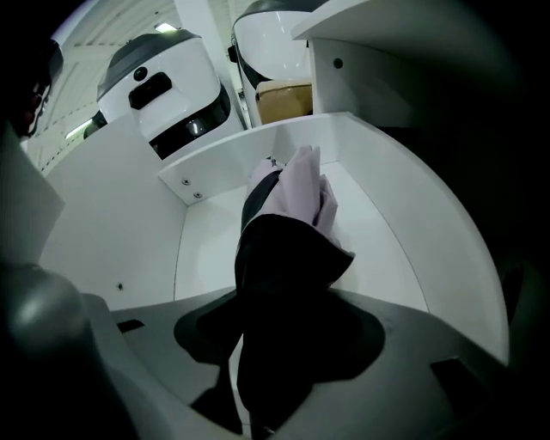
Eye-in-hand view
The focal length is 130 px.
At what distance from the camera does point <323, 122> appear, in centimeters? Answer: 19.0
